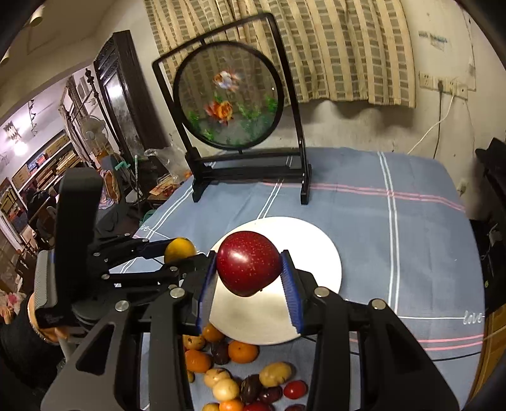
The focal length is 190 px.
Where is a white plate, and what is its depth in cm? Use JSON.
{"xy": [259, 318], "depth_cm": 28.1}
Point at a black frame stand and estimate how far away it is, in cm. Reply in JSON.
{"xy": [204, 174], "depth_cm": 62.5}
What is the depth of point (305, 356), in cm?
21.5
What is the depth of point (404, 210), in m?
0.330
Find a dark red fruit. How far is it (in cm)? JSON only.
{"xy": [248, 261], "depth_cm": 9.9}
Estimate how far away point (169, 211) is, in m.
0.586
